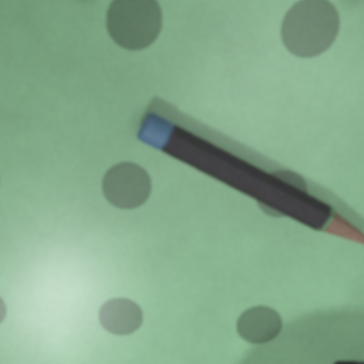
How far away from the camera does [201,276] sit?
0.191 m

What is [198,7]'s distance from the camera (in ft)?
0.531

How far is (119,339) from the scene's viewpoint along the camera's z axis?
0.198 m

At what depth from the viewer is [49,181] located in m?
0.175

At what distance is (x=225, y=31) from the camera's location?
6.49 inches

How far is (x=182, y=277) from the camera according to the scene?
19.1 cm
